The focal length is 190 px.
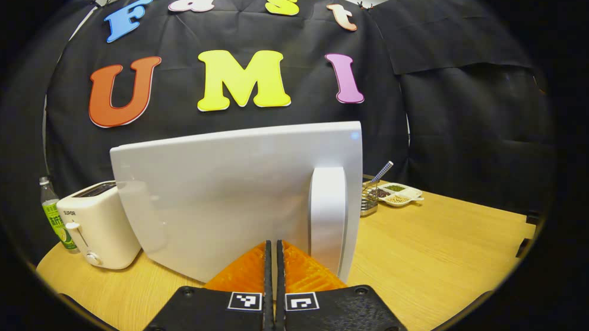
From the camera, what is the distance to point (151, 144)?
0.464ft

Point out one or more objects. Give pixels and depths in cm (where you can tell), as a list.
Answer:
- microwave door [222,194]: 14.4 cm
- wooden table [436,248]
- green-labelled bottle [54,212]
- small wire basket [370,201]
- white toaster [95,223]
- vertical door handle [328,215]: 11.6 cm

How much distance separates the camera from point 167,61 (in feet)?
1.482

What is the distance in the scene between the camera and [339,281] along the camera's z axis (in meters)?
0.085

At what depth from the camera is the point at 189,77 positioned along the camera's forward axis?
0.503 meters

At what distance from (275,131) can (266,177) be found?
39mm

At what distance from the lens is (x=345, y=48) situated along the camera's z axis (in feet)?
2.440

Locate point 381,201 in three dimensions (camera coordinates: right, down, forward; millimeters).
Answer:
(256, 122, 500)

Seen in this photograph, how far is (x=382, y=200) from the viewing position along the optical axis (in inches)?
19.22

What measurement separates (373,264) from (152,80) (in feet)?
2.681

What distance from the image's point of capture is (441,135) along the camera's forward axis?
0.722 m

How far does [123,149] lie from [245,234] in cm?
17.7

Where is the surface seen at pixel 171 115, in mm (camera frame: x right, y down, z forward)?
(-396, -181, 492)

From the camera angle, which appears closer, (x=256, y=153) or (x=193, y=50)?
(x=256, y=153)

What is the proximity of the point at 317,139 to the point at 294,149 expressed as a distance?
18mm

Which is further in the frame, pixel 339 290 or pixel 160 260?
pixel 160 260

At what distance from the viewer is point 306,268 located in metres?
0.102
